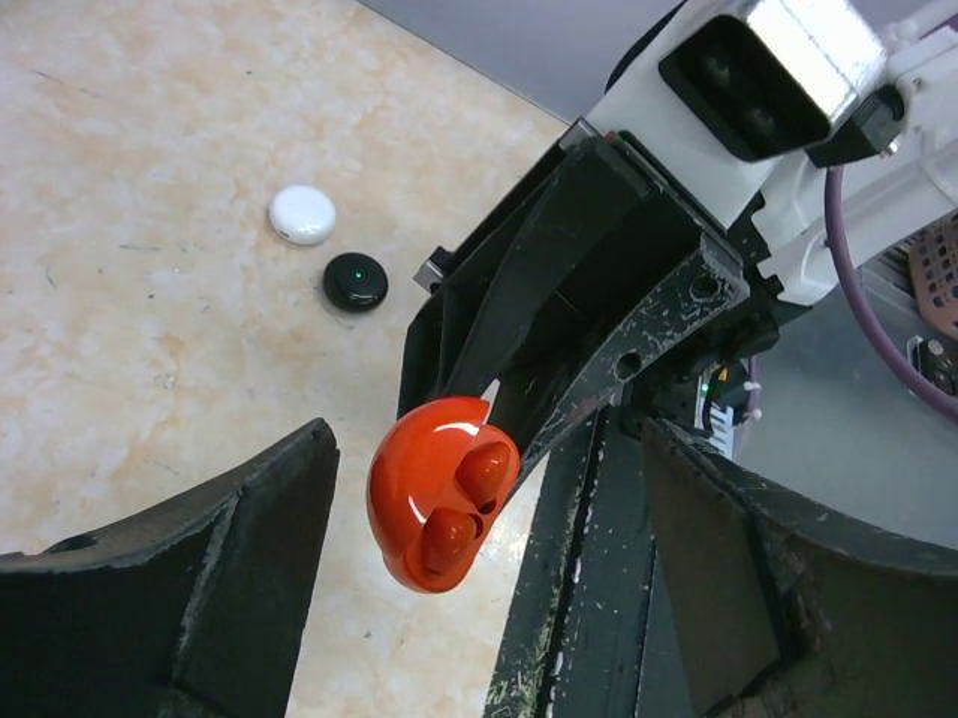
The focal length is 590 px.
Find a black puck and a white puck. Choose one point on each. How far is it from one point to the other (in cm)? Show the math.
Black puck: at (354, 277), depth ≈ 43.4 cm
White puck: at (301, 210), depth ≈ 44.1 cm
Difference in the image plane ≈ 6.7 cm
Depth difference = 44.1 - 43.4 = 0.7 cm
Distance = √(difference in the image plane² + depth difference²) = √(6.7² + 0.7²) = 6.7 cm
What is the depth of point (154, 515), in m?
0.087
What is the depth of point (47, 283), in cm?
36.6
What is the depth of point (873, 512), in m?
0.564
